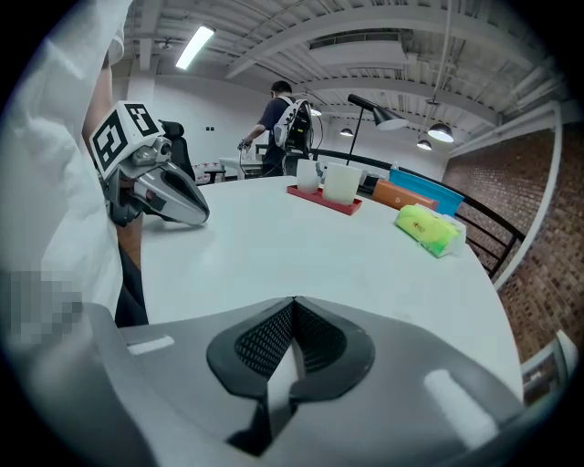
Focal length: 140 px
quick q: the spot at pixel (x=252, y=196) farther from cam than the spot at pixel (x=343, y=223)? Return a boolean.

True

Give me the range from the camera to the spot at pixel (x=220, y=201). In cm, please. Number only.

29.3

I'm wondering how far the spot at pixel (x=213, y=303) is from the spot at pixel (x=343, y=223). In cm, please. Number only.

25.0

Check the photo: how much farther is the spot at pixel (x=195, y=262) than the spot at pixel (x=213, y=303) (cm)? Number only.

3.5

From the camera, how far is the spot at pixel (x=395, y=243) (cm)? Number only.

22.0

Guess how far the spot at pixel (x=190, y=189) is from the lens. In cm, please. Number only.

17.3

